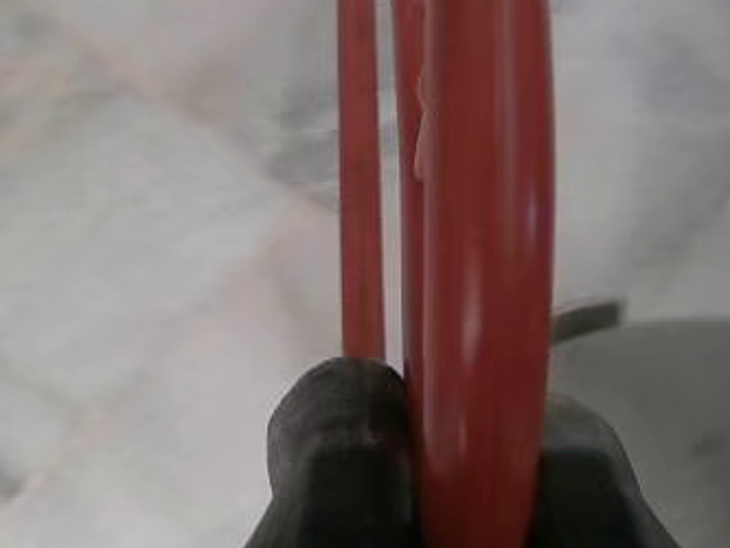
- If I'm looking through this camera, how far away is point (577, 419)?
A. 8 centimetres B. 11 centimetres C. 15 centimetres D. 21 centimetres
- A
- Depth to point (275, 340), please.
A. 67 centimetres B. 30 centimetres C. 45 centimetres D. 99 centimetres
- A
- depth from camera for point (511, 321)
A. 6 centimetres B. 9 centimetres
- A
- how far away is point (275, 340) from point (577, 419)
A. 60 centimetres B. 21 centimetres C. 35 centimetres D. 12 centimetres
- A
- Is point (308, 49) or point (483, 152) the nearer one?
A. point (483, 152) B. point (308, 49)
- A
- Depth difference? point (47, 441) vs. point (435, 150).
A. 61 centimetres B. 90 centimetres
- A
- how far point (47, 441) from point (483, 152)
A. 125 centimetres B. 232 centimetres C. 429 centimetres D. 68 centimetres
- D
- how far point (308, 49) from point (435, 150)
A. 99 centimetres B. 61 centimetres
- B
